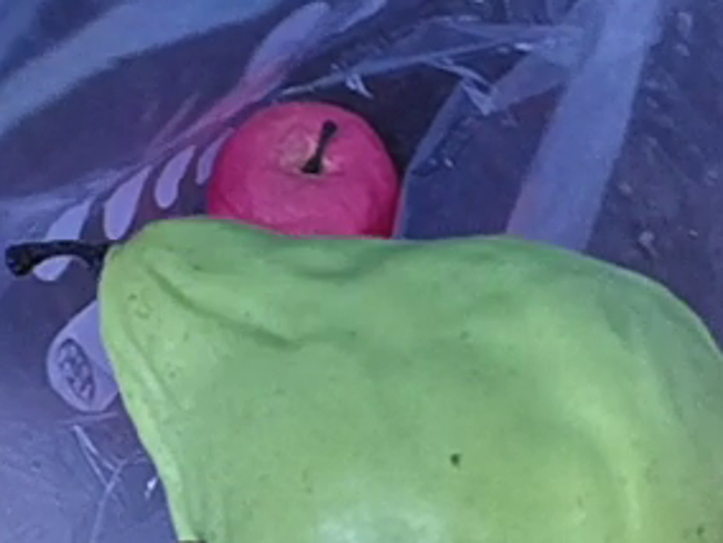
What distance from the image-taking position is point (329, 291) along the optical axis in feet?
0.312

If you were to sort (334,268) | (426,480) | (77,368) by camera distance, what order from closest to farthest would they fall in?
(426,480)
(334,268)
(77,368)

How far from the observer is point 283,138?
0.326m

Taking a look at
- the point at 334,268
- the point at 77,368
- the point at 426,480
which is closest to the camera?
the point at 426,480

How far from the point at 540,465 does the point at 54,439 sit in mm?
328

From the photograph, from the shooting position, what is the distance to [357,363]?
3.41 inches

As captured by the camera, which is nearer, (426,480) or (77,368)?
(426,480)

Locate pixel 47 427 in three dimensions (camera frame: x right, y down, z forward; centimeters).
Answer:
(-13.9, 7.1, 36.4)

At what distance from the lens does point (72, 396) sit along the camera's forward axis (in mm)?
367

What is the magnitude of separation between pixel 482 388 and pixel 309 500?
2.0 cm

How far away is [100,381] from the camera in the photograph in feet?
1.193

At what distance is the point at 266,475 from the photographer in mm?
85

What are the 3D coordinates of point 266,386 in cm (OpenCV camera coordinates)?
(-1.0, 1.2, 9.0)

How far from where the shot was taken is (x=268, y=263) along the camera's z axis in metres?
0.102

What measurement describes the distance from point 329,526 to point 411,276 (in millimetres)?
29

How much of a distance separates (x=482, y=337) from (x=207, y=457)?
0.108ft

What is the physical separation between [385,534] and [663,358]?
0.033 metres

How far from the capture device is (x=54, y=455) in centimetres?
35.9

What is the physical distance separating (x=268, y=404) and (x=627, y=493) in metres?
0.037

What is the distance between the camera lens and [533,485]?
0.076 m

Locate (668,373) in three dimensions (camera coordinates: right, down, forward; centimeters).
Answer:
(3.0, 1.1, 8.3)

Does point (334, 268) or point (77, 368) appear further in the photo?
point (77, 368)
